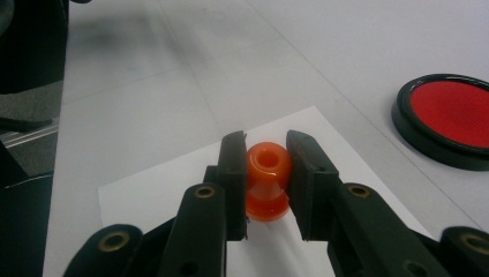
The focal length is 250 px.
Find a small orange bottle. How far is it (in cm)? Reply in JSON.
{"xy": [269, 162], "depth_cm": 8.6}
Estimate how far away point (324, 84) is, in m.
0.190
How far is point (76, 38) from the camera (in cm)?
26.5
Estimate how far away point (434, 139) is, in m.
0.137
